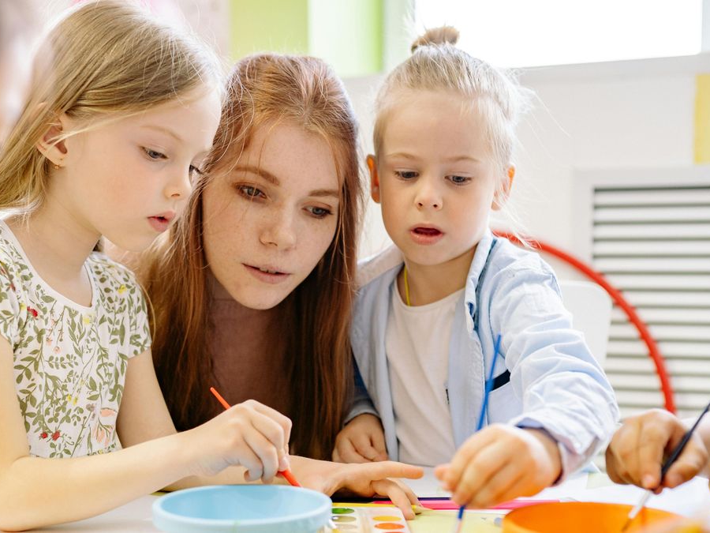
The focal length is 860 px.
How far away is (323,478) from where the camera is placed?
2.91 ft

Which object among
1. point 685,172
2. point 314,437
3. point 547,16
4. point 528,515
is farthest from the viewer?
point 547,16

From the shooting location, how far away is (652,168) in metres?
1.92

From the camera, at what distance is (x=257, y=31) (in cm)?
224

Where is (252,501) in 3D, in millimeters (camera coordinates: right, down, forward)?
(-85, 192, 704)

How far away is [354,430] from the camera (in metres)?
1.15

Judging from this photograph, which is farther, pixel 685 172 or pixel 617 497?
pixel 685 172

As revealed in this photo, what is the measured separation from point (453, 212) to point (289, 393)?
1.20ft

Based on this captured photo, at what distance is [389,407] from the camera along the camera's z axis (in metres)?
1.19

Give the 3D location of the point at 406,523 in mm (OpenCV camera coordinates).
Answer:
(45, 224, 750)

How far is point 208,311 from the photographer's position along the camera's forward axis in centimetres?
123

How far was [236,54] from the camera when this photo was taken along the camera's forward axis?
7.39 ft

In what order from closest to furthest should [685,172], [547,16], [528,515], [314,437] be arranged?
1. [528,515]
2. [314,437]
3. [685,172]
4. [547,16]

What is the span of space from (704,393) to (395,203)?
3.78 feet

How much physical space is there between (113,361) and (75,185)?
0.21 m

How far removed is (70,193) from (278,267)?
0.96 ft

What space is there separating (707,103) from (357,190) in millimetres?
1054

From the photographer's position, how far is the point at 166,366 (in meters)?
1.17

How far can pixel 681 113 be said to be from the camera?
1.89 m

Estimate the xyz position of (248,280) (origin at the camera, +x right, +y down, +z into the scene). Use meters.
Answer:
(-0.14, 0.02, 1.12)

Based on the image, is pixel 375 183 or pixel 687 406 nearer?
pixel 375 183

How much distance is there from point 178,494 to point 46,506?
15cm

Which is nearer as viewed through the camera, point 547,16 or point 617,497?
point 617,497
